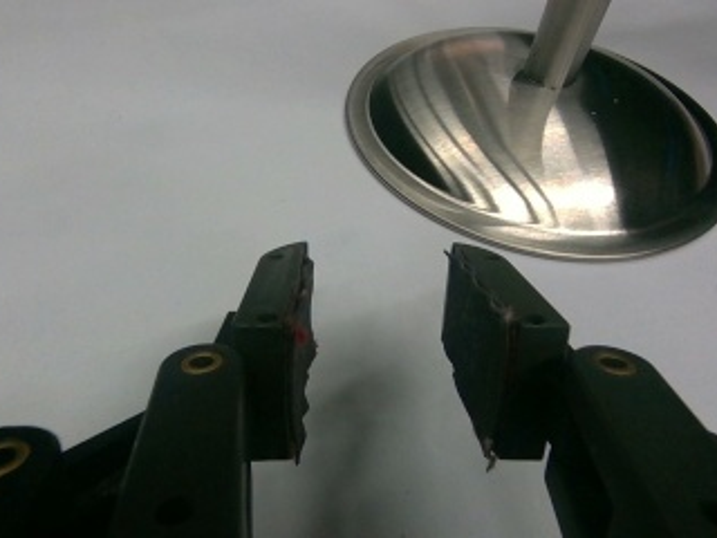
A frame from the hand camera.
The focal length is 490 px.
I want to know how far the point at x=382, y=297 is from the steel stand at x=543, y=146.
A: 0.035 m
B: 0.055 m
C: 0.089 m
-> C
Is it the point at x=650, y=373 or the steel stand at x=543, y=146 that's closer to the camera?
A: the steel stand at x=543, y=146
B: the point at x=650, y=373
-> B
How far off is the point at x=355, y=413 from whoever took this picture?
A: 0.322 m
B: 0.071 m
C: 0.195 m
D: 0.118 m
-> D
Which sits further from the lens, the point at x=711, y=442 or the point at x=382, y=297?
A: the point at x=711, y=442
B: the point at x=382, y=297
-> B
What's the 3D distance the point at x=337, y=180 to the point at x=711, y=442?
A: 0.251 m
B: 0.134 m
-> B
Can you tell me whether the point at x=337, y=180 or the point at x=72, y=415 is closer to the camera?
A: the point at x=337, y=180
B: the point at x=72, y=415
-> B
